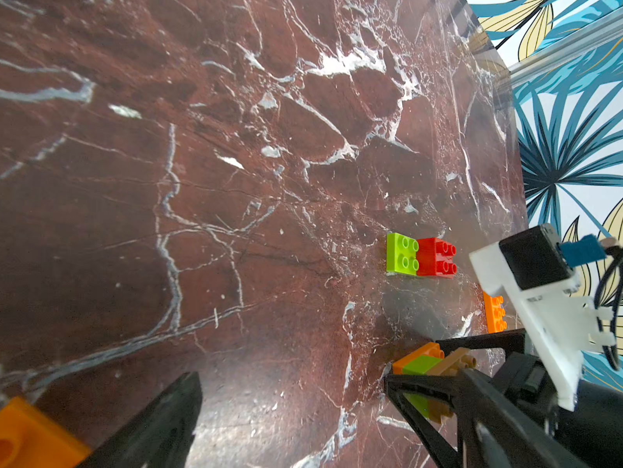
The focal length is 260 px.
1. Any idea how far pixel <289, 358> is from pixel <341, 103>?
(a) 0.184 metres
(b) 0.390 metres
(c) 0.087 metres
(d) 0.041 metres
a
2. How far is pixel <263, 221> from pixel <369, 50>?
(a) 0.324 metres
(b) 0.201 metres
b
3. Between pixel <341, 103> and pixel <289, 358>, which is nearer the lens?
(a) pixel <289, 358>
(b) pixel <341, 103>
a
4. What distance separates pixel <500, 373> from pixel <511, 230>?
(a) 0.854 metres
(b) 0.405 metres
b
